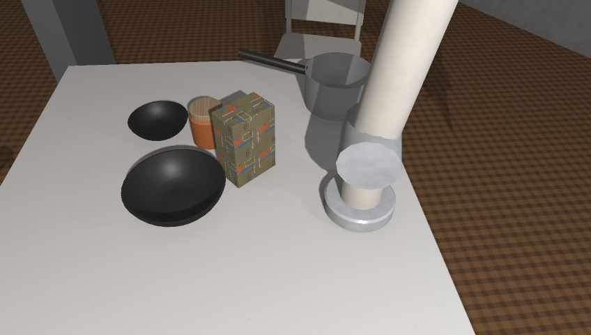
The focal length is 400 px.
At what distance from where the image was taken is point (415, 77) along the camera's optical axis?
552 mm

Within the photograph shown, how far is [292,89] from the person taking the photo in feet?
3.572

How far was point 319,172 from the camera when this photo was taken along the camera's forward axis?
0.865 metres

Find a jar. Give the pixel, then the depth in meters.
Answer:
(203, 121), 0.853 meters

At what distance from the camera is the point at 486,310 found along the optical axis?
1607 millimetres

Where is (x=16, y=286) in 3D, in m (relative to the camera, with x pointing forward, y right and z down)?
(0.660, -0.455, 0.194)

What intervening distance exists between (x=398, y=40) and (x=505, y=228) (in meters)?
1.687

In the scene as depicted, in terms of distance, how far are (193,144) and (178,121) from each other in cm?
8.4

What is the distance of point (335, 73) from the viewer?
1086 mm

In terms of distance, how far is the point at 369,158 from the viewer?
0.636 meters

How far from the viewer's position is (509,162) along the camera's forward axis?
2232 millimetres

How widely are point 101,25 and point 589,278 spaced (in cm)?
261.5

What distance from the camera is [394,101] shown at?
0.578 meters

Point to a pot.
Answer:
(325, 74)

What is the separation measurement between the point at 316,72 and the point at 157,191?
0.513 m

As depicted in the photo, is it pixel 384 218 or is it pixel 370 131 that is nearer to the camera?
pixel 370 131

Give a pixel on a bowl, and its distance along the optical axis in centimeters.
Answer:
(173, 188), 81.7 centimeters

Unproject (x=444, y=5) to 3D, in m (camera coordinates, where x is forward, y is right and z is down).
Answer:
(0.481, 0.177, -0.192)

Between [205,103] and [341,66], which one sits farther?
[341,66]

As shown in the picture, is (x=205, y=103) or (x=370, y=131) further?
(x=205, y=103)
